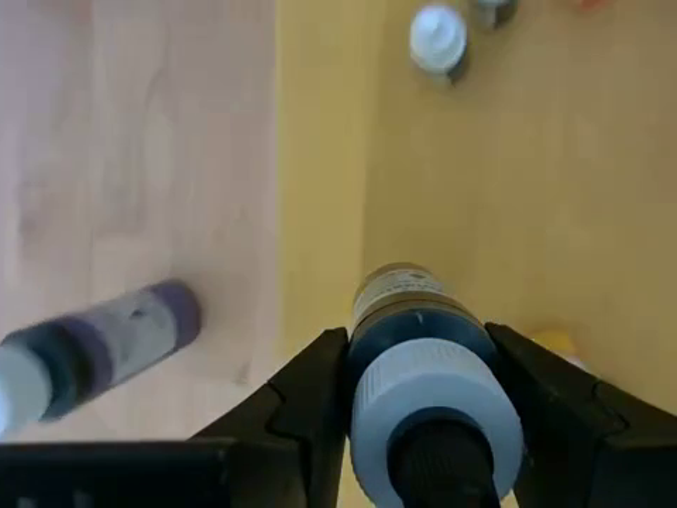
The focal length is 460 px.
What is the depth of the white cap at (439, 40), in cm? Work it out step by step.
Physical span ≈ 1.8 cm
Edges: (409, 40), (467, 40)
Apparent span = 467 − 409 = 58 px
Depth = focal length × physical span / apparent span = 460 × 1.8 / 58 = 14.3 cm
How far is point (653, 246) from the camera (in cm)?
16.6
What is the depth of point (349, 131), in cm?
18.5
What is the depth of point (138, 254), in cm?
22.4
